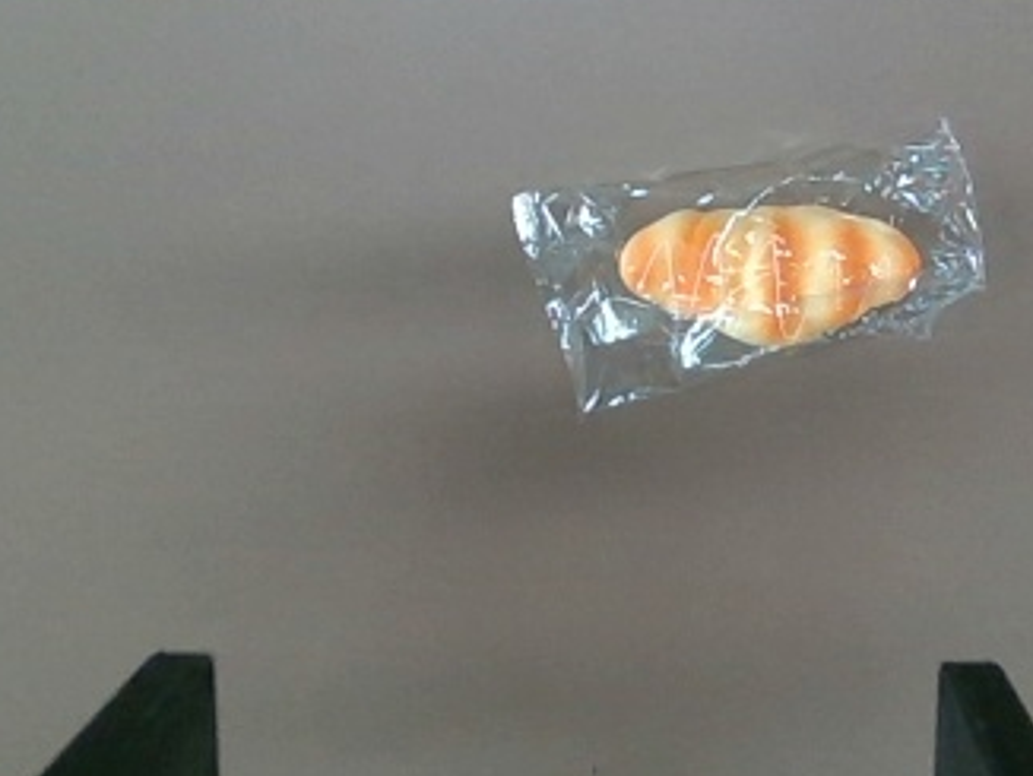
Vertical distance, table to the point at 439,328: 0.0 cm
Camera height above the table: 56.2 cm
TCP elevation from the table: 41.4 cm
